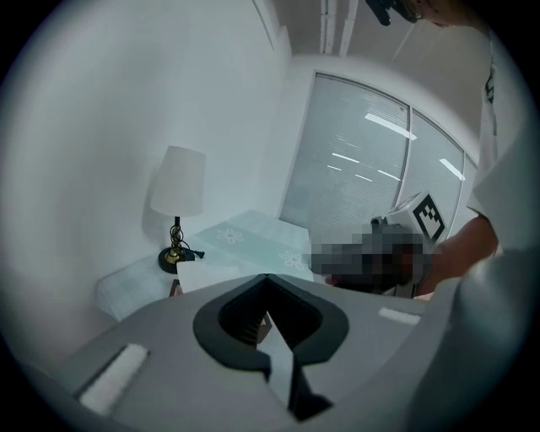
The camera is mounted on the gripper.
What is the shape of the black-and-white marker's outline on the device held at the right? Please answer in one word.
Square

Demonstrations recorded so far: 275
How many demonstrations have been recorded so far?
275 demonstrations

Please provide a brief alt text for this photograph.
Gripper view of a room with a lamp

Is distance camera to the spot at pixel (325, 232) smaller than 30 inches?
no

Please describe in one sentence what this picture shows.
A wide-angle view from a gripper shows its dark jaws in the foreground, a table lamp with a white shade against a white wall, and a person at the right holding a device beside glass panels.

